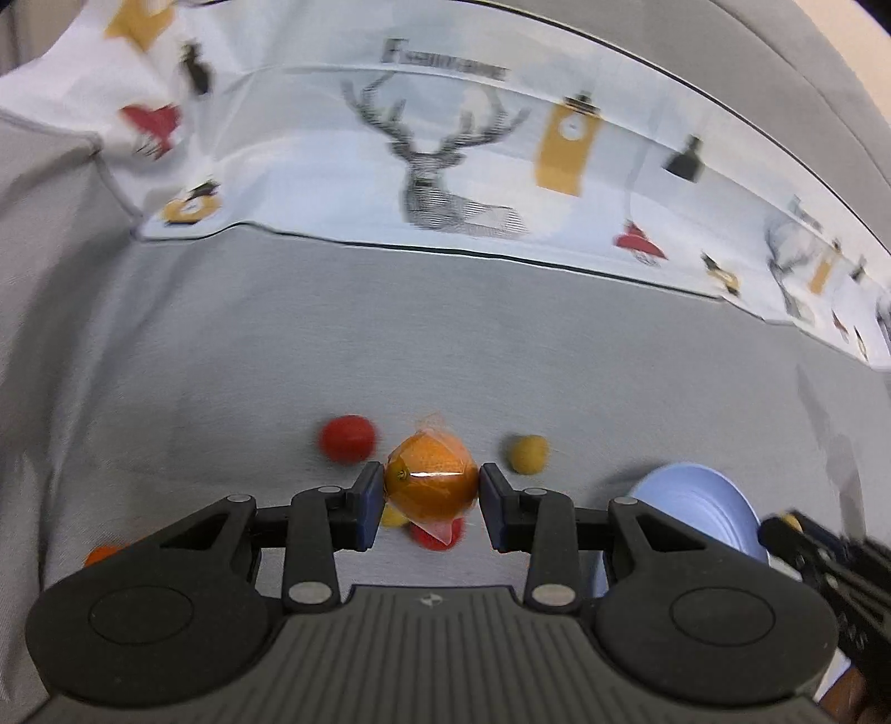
### In a depth map from this camera where larger values mean farther, would the plastic-wrapped orange fruit at 431,476 have a larger value than the red cherry tomato at 348,438?
No

### If I tell you to grab whichever is farther right in the image, which do you take, the red cherry tomato at 348,438 or the small yellow fruit at 530,453?
The small yellow fruit

### Suppose the red cherry tomato at 348,438 is moved to where the small yellow fruit at 530,453 now sits. Which way does it go in the image, left or right?
Right

### Is it correct to say that the plastic-wrapped orange fruit at 431,476 sits farther from the camera than the small yellow fruit at 530,453?
No

